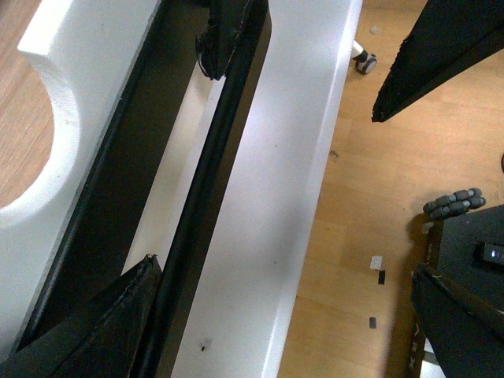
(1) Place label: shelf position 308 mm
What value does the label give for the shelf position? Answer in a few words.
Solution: 308 mm
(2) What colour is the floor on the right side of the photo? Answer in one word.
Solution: Brown
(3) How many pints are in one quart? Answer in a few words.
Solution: Two pints
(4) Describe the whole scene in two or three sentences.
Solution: The camera looks down at a tilted angle on a white and black piece that may be furniture, with a long dark bar running along it. Dark gripper parts reach in from the edges. A brown floor is visible on the right, with a small bumpy dark object near the right edge.
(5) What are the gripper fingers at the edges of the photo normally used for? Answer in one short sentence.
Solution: They are used to grasp and hold objects.
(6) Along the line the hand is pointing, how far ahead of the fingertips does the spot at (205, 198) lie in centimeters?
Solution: Roughly 0.7 cm
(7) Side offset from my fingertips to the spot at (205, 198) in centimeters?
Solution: Left by 2.3 cm
